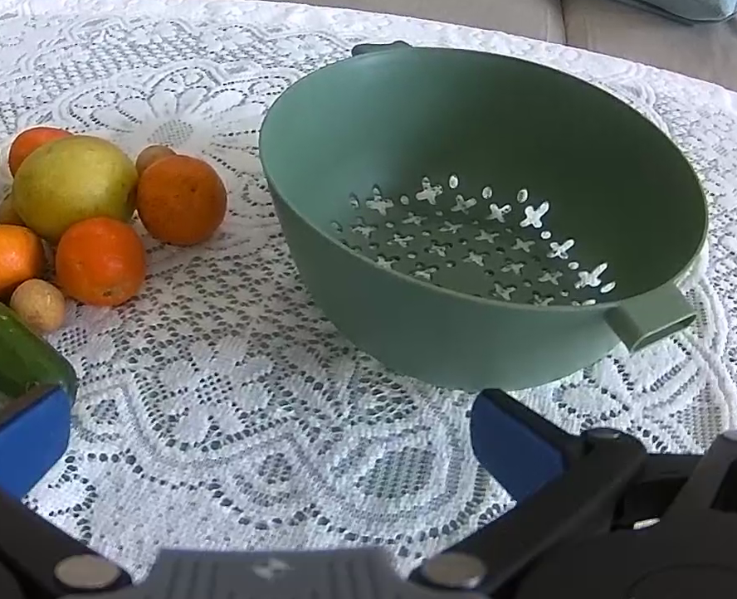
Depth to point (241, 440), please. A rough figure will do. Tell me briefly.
24 cm.
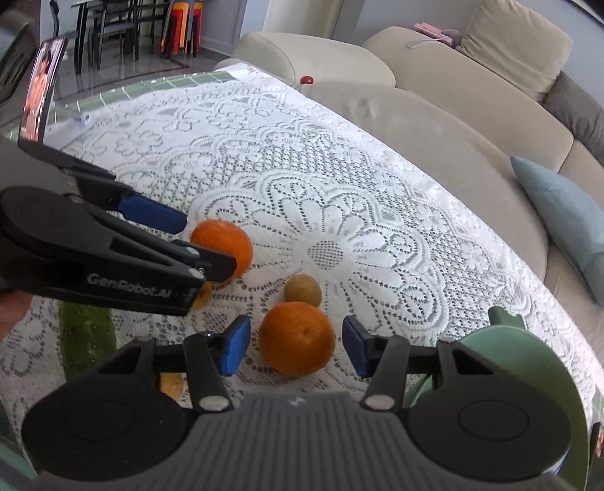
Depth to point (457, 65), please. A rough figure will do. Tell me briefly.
81 cm.
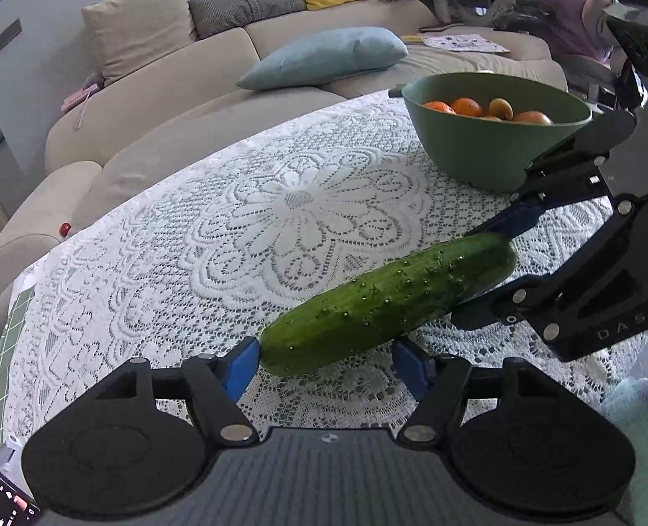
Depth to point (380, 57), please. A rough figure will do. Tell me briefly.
65 cm.
